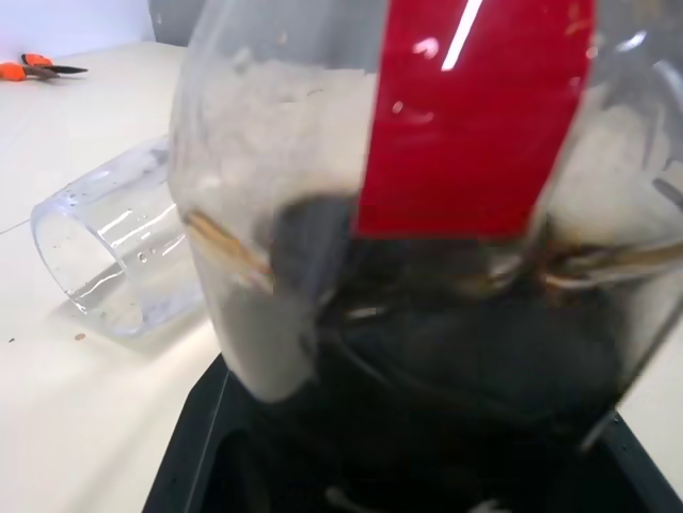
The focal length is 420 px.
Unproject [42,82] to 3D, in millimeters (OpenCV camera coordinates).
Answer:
(-385, -217, 533)

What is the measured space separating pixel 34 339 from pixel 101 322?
0.093ft

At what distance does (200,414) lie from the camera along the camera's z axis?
71 mm

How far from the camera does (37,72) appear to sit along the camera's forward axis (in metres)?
0.549

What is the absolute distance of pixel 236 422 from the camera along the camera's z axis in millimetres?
64

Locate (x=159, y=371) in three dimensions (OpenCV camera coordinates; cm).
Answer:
(-7.5, 4.8, 17.2)

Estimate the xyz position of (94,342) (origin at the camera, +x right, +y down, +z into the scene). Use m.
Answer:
(-0.109, 0.039, 0.182)

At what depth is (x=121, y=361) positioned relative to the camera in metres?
0.175

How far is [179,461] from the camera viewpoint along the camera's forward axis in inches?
2.39

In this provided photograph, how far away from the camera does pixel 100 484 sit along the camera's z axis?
5.31 inches

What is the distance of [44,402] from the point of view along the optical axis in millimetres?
158

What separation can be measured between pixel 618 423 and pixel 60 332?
20.9 cm

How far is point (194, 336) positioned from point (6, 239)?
14.9cm

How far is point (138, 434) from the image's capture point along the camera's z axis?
0.149 metres

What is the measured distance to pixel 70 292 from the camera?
0.202 meters
